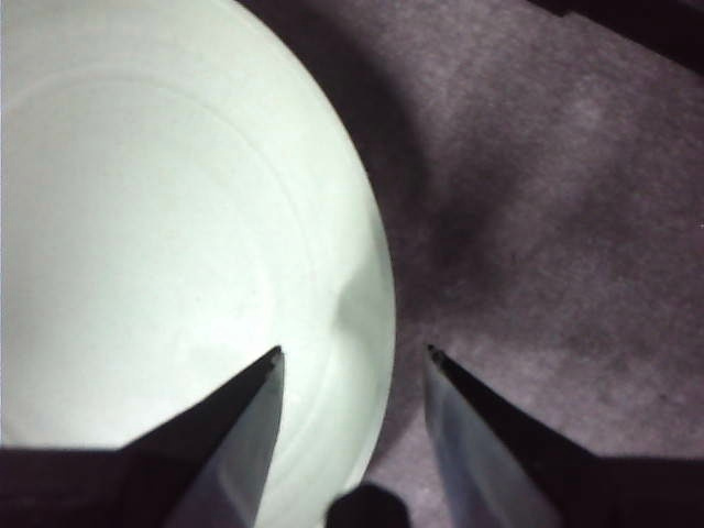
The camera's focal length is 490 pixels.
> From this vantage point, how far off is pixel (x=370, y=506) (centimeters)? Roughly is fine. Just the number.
9
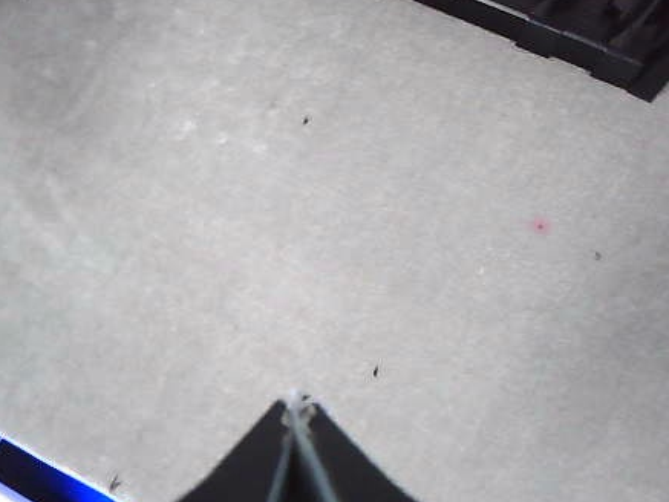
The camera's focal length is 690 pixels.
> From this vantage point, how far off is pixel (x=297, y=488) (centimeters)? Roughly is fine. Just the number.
11
